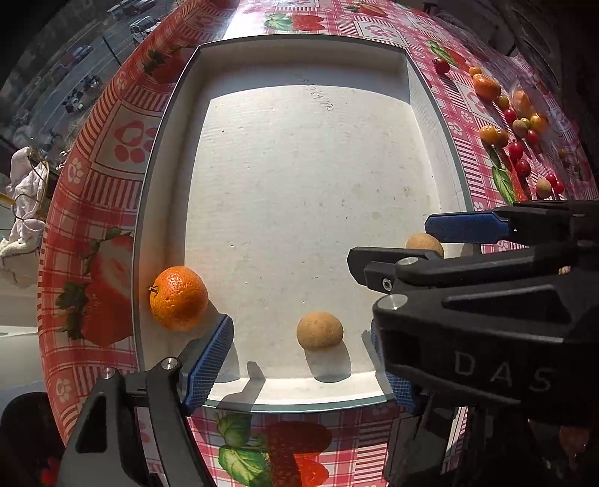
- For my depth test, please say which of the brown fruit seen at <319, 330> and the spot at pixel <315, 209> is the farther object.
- the spot at pixel <315, 209>
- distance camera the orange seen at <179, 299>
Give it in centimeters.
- approx. 10.8 cm
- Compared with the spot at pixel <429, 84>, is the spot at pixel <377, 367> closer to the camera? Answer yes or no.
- yes
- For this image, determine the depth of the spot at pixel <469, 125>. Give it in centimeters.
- approx. 17.9 cm
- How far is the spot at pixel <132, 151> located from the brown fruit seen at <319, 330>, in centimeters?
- approx. 19.9 cm
